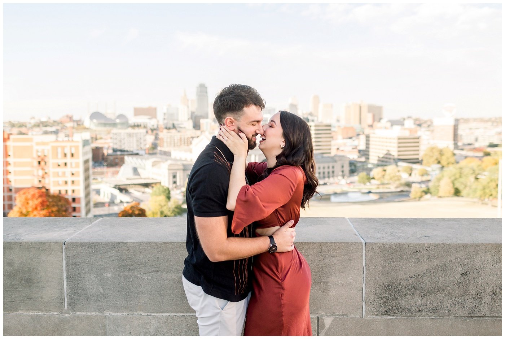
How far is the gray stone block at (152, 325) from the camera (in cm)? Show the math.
Edge pixels: (107, 325), (197, 325)
Real size: about 37.3 cm
Size in pixels = 197 - 107 = 90 px
Focal length: about 450 px
Depth = focal length * real size / size in pixels = 450 * 37.3 / 90 = 186.5 cm
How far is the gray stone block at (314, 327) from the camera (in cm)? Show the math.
Edge pixels: (313, 316), (314, 335)
Real size: about 8.1 cm
Size in pixels = sqrt((314 - 313)^2 + (335 - 316)^2) = 19 px
Depth = focal length * real size / size in pixels = 450 * 8.1 / 19 = 191.8 cm
